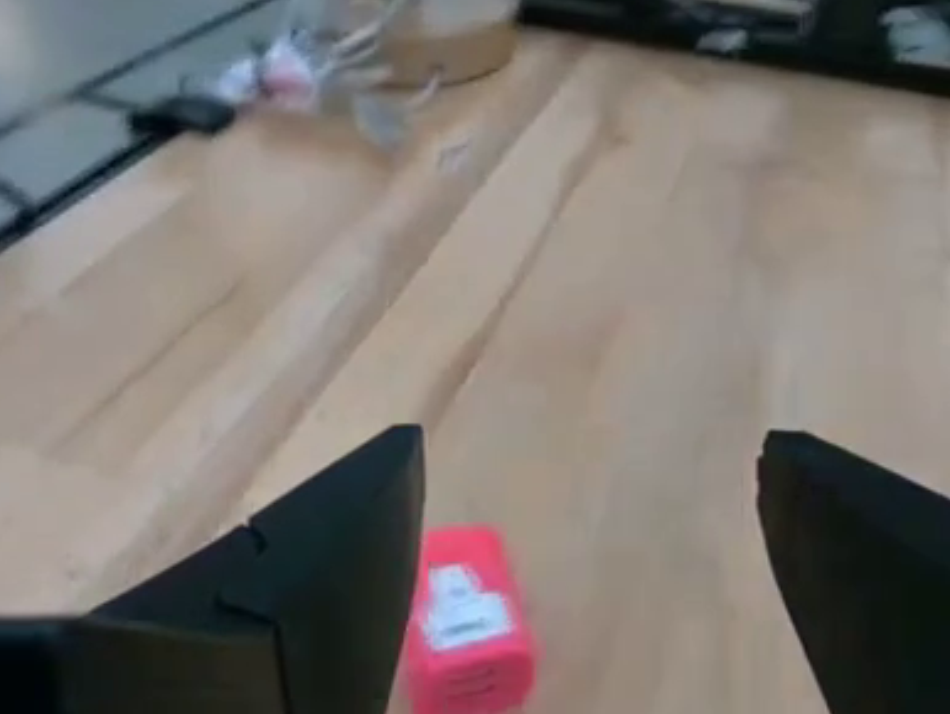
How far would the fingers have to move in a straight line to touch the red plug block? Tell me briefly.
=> Approximately 4.3 inches.
